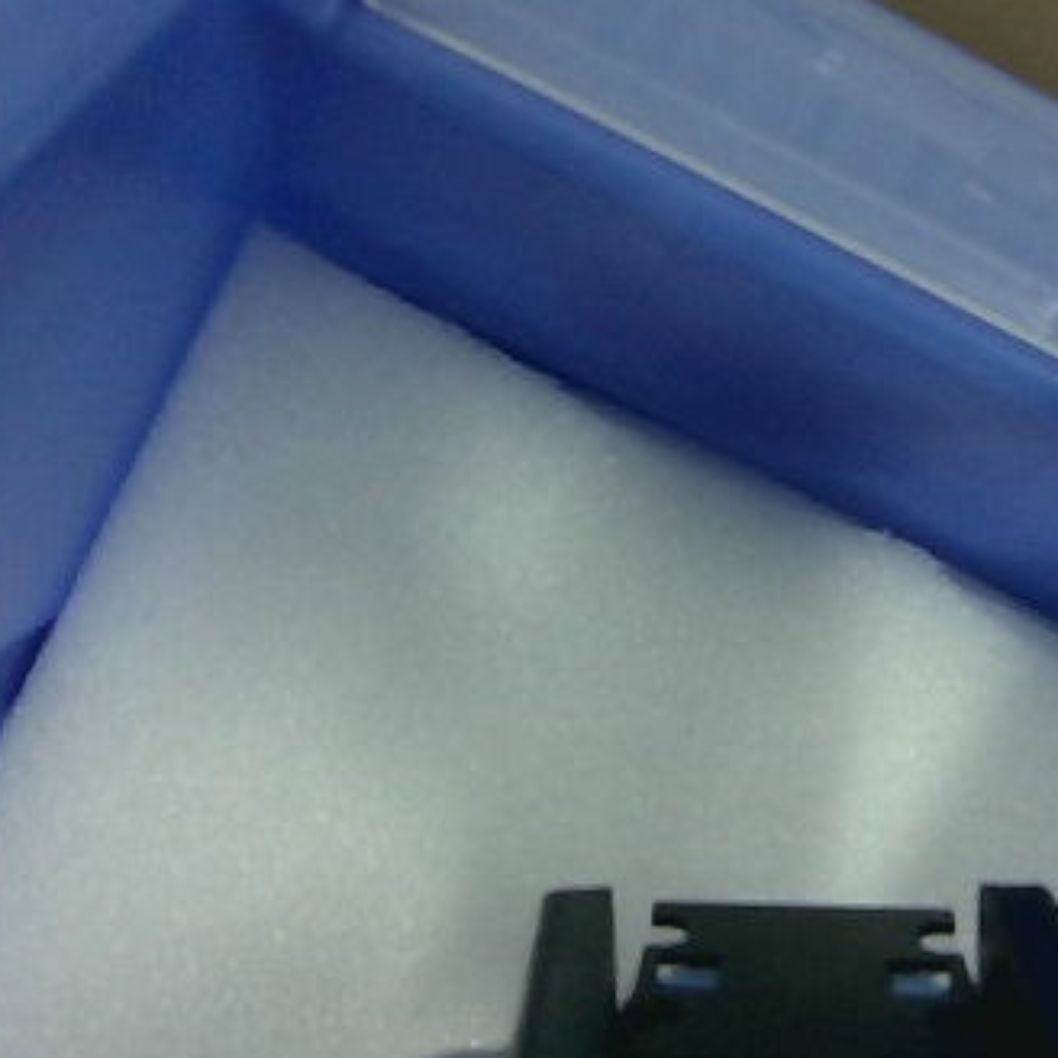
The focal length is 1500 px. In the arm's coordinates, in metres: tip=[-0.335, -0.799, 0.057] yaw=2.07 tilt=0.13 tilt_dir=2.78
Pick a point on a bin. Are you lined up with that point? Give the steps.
Bin: pixel (366, 17)
Spot straight below the gripper: (794, 975)
Error right in the image ≈ -0.041 m
Error up in the image ≈ 0.096 m
Image right, in the arm's axes = (cos(yaw), sin(yaw)) = (cos(2.07), sin(2.07)) = (-0.479, 0.878)
Image up, in the arm's axes = (-sin(yaw), cos(yaw)) = (-0.878, -0.479)
Move = error right × image right + error up × image up = -0.041 × (-0.479, 0.878) + 0.096 × (-0.878, -0.479) = (-0.065, -0.082) m
Target = tip + move = (-0.335, -0.799) + (-0.065, -0.082) = (-0.400, -0.881) m
Distance to move = √((-0.065)² + (-0.082)²) = 0.105 m
Lined up (within 0.02 m)? 0.105 ≥ 0.02, so no
